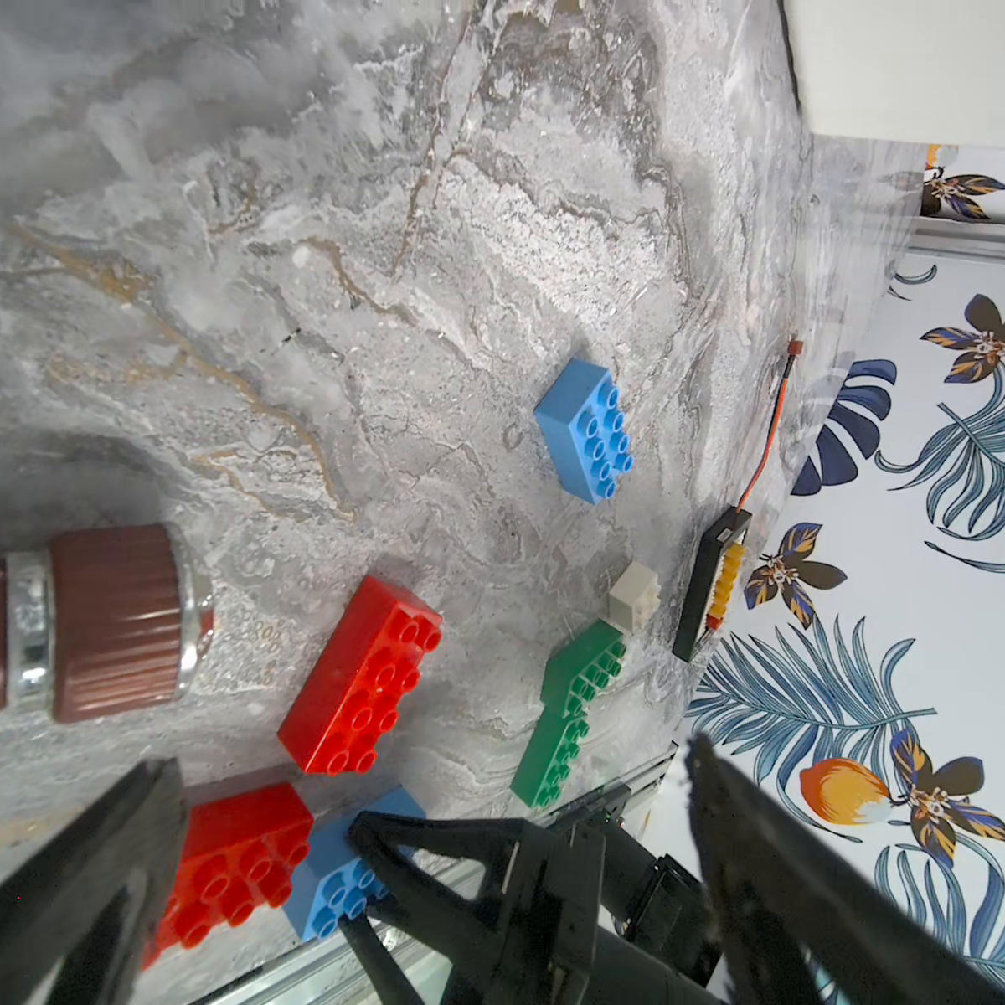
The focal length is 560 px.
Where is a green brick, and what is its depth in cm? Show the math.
Pixel: (586, 664)
Opposite edges: (547, 708), (617, 630)
Apparent size = √((617 − 547)² + (708 − 630)²) = 105 px
Physical size ≈ 6.8 cm
Distance = focal length × physical size ÷ apparent size = 560 × 6.8 ÷ 105 = 36.3 cm
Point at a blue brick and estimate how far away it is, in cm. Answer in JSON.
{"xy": [580, 416], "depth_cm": 23.7}
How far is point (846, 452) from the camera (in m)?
0.758
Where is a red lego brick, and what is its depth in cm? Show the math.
Pixel: (391, 630)
Opposite edges: (318, 660), (397, 704)
Apparent size = √((397 − 318)² + (704 − 660)²) = 90 px
Physical size ≈ 3.4 cm
Distance = focal length × physical size ÷ apparent size = 560 × 3.4 ÷ 90 = 21.2 cm
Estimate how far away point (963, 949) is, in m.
0.596
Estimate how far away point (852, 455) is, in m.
0.754
